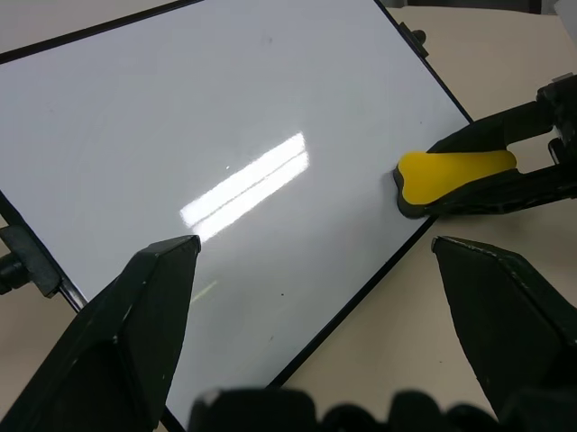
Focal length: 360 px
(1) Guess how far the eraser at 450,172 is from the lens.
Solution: 20.0cm.
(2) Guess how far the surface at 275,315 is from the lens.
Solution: 16.6cm.
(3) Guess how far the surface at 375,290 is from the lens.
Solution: 20.1cm.
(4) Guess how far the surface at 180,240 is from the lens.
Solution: 9.6cm.
